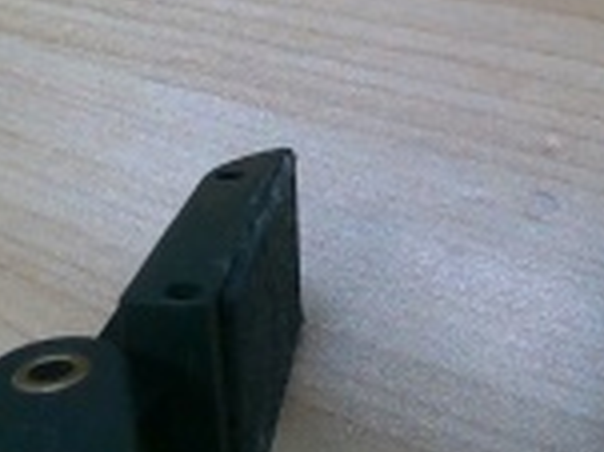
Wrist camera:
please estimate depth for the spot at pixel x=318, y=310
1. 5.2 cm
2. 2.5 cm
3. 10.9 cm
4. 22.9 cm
3

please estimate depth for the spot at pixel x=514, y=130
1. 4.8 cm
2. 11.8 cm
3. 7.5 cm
2

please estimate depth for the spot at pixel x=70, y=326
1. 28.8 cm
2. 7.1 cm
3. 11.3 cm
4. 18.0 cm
3

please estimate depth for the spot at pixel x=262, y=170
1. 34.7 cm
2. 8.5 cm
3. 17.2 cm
2

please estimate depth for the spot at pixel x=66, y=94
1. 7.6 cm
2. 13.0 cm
2

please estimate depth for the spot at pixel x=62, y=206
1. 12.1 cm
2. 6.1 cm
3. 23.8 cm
1

